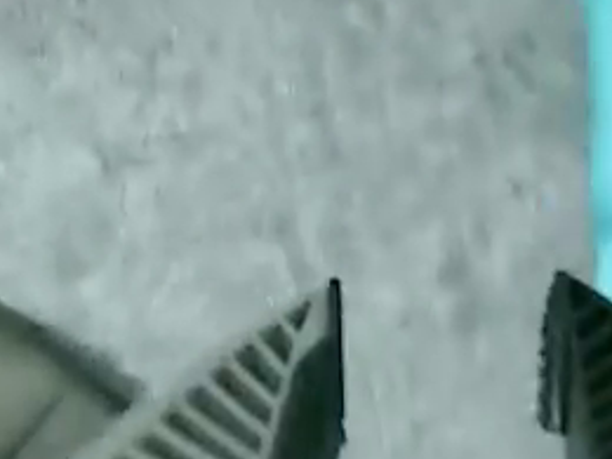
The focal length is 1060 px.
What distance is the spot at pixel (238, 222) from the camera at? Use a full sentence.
The picture puts the spot at pixel (238, 222) at a depth of 24.7 centimeters.
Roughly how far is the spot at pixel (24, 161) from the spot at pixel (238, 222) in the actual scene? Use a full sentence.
Between the spot at pixel (24, 161) and the spot at pixel (238, 222), the distance is 5.1 centimeters.
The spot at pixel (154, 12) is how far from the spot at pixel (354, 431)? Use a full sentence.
Measured point to point, the spot at pixel (354, 431) and the spot at pixel (154, 12) are 10.7 centimeters apart.
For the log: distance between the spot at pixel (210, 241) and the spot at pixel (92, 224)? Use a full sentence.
Taking depth into account, the spot at pixel (210, 241) and the spot at pixel (92, 224) are 2.8 centimeters apart.
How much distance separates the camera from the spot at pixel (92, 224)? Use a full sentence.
Judging by eye, the spot at pixel (92, 224) is 25.4 centimeters from the camera.
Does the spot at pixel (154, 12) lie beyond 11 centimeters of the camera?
Yes
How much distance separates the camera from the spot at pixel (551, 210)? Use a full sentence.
From where the picture was taken, the spot at pixel (551, 210) is about 23.3 centimeters away.
